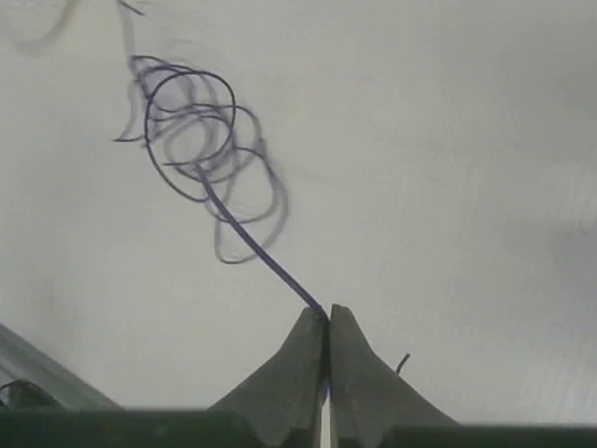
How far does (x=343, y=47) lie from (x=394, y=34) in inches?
1.40

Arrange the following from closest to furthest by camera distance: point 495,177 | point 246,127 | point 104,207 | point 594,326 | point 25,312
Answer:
point 594,326 < point 495,177 < point 246,127 < point 104,207 < point 25,312

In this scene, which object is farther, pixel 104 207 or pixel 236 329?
pixel 104 207

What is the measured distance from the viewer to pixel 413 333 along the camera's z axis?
32.7cm

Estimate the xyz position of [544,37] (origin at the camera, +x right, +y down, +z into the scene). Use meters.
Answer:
(0.126, -0.095, 0.278)

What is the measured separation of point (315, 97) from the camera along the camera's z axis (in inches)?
14.35

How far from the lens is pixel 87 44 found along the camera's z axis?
510 millimetres

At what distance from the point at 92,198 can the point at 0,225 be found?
18.3 cm

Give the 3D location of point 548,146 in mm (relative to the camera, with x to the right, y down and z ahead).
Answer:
(129, -40, 278)

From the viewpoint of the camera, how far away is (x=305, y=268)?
37.4 centimetres

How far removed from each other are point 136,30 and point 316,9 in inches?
7.15

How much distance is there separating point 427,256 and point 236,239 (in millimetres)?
152

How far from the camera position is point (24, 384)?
1.999 feet

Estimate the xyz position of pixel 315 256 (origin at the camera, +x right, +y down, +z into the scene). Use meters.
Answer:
(0.012, 0.022, 0.368)

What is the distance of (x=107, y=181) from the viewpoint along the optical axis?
50.2 centimetres

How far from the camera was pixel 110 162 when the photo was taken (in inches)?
19.66

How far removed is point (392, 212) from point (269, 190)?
3.85 inches

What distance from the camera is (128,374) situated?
1.644 feet

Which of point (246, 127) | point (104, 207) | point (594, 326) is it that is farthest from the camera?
point (104, 207)

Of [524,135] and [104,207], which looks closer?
[524,135]

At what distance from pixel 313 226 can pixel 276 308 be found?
0.068 m

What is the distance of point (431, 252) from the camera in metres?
0.318

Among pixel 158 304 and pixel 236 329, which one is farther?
pixel 158 304
